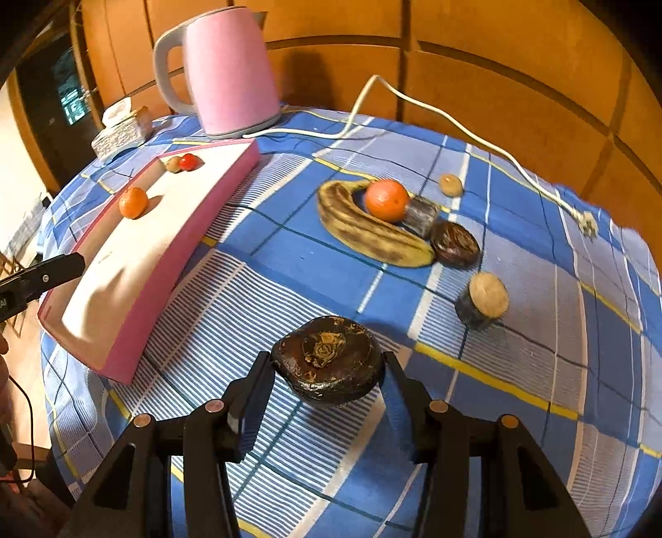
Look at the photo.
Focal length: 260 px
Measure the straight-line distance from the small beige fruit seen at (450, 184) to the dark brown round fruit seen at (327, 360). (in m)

0.232 metres

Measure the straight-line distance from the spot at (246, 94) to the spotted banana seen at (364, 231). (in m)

0.315 metres

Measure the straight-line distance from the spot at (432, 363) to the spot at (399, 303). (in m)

0.048 metres

